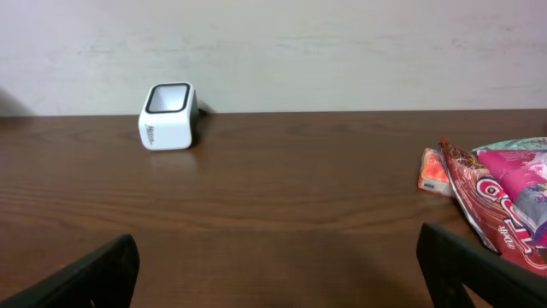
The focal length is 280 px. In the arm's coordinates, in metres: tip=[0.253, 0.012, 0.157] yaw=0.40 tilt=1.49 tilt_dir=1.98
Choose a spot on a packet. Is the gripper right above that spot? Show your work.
Packet: at (494, 216)
Spot straight below the gripper: below the image
Gap right in the image ≈ 0.230 m
Gap up in the image ≈ 0.158 m
Image right, in the arm's axes = (cos(yaw), sin(yaw)) = (cos(0.40), sin(0.40)) = (0.921, 0.389)
Image up, in the arm's axes = (-sin(yaw), cos(yaw)) = (-0.389, 0.921)
Move = gap right × image right + gap up × image up = 0.230 × (0.921, 0.389) + 0.158 × (-0.389, 0.921) = (0.150, 0.235) m
Target = tip + move = (0.253, 0.012) + (0.150, 0.235) = (0.403, 0.247) m
Length of the move = √(0.150² + 0.235²) = 0.279 m
Lined up (within 0.02 m)? 0.279 ≥ 0.02, so no
